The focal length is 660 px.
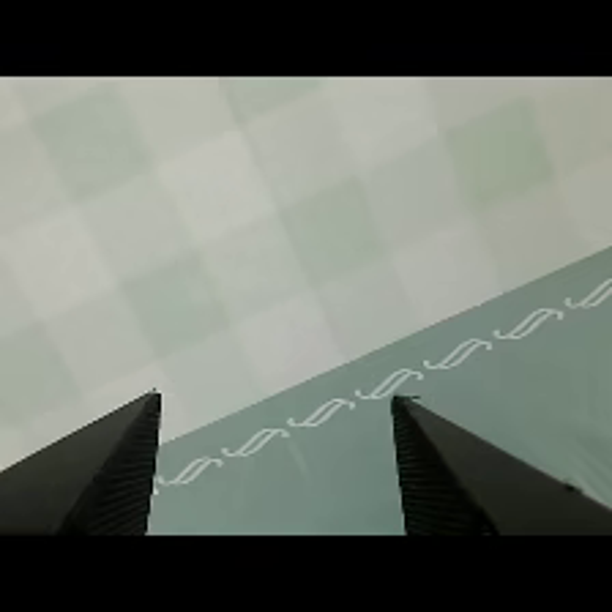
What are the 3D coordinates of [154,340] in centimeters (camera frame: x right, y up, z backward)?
(-6.0, -1.1, -30.1)

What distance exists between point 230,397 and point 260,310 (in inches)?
1.76

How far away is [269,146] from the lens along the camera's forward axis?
0.919ft

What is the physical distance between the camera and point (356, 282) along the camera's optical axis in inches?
11.62

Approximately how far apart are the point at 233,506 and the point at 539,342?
16.5 centimetres

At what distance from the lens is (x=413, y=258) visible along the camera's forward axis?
0.29 m

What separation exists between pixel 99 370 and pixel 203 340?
1.99 inches

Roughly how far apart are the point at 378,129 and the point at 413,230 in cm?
4.6

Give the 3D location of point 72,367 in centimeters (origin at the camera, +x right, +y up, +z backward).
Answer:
(-9.8, -2.4, -30.3)

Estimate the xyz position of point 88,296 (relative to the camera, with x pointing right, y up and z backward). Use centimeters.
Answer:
(-8.8, 0.9, -29.5)

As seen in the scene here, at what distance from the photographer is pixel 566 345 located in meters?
0.30

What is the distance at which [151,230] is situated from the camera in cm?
28.8

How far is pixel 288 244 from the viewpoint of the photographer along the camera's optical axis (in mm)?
290

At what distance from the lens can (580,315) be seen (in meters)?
0.30

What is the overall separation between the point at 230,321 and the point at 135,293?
45 millimetres

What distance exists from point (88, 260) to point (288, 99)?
0.366 feet

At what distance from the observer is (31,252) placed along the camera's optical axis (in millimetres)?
290

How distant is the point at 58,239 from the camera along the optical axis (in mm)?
289
